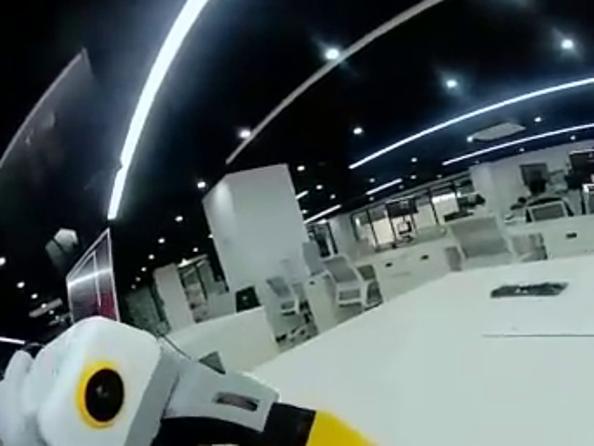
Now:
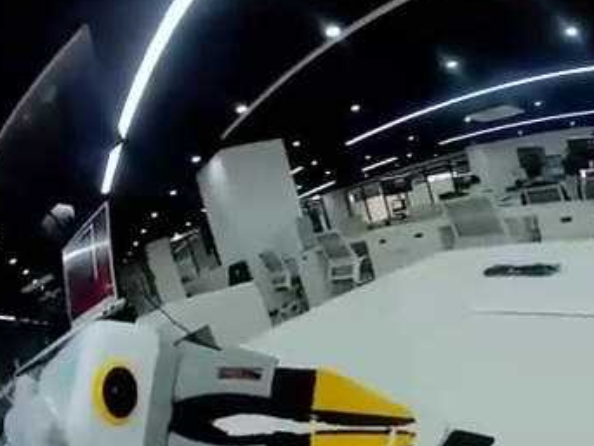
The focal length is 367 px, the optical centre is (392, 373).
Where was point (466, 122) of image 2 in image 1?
[468, 141]
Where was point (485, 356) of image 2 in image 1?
[503, 379]
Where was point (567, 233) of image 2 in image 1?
[572, 249]
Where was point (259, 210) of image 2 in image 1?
[266, 235]
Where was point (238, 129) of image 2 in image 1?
[243, 154]
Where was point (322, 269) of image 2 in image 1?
[329, 294]
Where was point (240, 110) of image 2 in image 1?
[244, 134]
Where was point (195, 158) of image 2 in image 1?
[200, 184]
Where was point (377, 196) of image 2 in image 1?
[383, 219]
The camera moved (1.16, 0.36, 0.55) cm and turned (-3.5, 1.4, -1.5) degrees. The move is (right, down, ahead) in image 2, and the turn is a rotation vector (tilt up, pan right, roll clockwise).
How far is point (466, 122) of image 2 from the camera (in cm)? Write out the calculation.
Match in image 1: (468, 141)
Lens distortion: too large to triangulate
Depth ≈ 472.4 cm
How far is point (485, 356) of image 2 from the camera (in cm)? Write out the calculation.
Match in image 1: (503, 379)
Lens distortion: small
Corrected for the turn = (503, 379) rotated by (3.5, -1.4, 1.5) degrees = (493, 359)
Parallax in x = 493 − 485 = 8 px, too small to triangulate
Depth ≈ 36.7 cm
